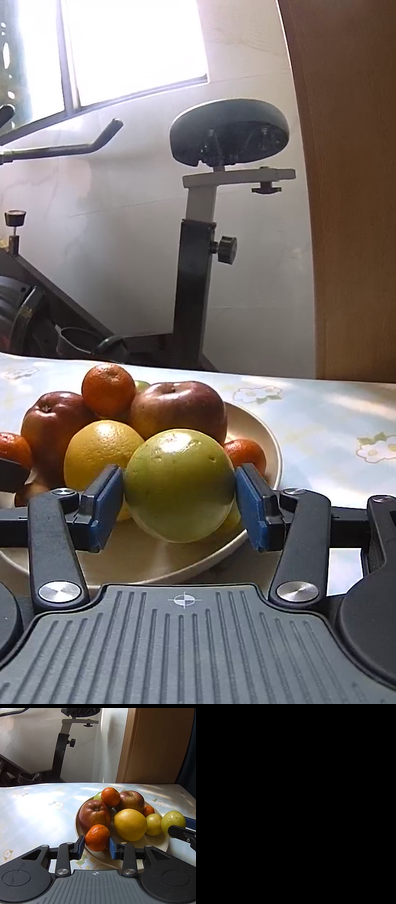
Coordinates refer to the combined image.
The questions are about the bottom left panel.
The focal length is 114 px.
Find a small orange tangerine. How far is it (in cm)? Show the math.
Position in the image: (96, 837)
Edges: (94, 851), (100, 824)
Span in the image = sqrt((100 - 94)**2 + (851 - 824)**2) = 28 px
Actual span ~ 3.8 cm
Depth = focal length * actual span / span in the image = 114 * 3.8 / 28 = 15.5 cm
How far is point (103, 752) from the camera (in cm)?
65.9
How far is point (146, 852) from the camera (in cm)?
8.4
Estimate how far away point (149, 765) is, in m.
0.395
